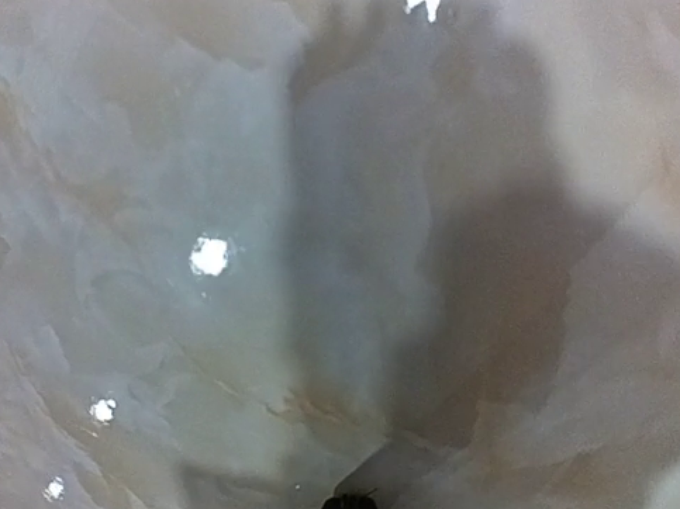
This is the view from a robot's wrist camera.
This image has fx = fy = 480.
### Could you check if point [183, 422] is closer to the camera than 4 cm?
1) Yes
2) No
2

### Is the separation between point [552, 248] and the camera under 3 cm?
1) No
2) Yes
1

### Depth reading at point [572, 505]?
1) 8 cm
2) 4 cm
1

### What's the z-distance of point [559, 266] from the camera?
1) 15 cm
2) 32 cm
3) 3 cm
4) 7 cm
4

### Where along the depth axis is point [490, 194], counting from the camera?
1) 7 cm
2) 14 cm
1

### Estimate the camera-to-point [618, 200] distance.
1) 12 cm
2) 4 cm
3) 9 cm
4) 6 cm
4

